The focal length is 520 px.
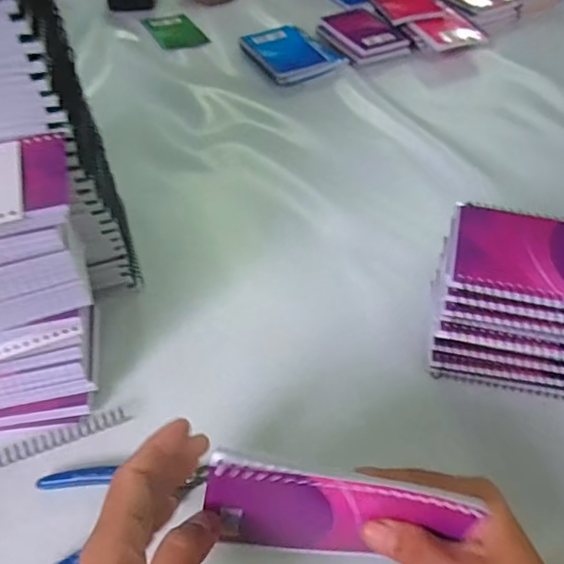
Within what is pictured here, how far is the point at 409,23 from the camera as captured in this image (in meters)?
0.765

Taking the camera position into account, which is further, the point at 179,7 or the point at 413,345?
the point at 179,7

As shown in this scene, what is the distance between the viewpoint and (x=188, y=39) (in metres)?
0.832

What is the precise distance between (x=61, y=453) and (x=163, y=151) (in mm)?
382

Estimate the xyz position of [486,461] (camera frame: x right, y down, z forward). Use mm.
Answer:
(146, 128, 372)

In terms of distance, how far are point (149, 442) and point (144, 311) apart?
0.205 m

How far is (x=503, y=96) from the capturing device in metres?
0.711

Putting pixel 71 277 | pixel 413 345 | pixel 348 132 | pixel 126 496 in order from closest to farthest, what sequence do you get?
1. pixel 126 496
2. pixel 71 277
3. pixel 413 345
4. pixel 348 132

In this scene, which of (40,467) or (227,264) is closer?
(40,467)

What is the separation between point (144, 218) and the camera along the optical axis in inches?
21.71

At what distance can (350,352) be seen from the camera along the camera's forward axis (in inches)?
17.32

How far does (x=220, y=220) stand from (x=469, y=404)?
0.993ft

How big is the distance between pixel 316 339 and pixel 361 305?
0.173 ft

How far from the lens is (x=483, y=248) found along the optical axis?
369 mm

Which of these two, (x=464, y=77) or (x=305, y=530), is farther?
(x=464, y=77)

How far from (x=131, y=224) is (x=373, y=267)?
0.832 ft

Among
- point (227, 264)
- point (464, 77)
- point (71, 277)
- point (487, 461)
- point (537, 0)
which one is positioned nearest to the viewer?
point (71, 277)

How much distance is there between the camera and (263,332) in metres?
0.460

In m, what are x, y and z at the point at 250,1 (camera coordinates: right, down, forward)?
(-0.055, -0.488, 0.906)

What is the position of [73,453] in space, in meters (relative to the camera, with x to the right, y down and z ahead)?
(-0.151, 0.125, 0.379)

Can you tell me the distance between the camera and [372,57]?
74.9 centimetres

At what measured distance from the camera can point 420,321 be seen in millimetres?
446

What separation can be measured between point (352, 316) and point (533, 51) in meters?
0.601
